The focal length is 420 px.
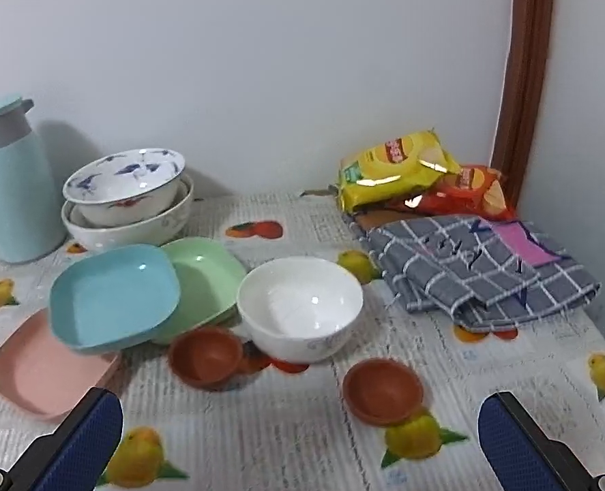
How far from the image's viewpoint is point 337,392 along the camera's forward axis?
1.216 feet

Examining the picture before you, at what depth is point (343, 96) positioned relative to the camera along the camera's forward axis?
0.657m

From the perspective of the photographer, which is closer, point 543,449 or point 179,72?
point 543,449

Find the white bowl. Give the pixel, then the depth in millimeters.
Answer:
[300,306], 449 millimeters

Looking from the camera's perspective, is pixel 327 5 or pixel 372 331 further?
pixel 327 5

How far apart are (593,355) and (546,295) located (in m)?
0.096

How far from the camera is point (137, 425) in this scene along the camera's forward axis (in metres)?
0.330

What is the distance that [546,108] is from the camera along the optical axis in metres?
0.642

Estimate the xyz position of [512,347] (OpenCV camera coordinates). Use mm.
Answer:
(231, 109, 411)

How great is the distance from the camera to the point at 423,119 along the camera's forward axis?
27.70 inches

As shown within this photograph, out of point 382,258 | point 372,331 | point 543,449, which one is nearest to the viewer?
point 543,449

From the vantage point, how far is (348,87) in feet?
2.129

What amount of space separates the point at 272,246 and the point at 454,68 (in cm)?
45.0

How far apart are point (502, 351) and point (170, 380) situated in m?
0.347

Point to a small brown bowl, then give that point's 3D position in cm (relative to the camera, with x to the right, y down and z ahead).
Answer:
(385, 391), at (7.6, 13.3, 36.2)

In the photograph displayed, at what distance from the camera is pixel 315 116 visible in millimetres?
664

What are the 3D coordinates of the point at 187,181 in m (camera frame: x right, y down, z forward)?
(-0.166, -0.095, 0.593)

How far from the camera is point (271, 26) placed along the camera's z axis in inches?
22.56
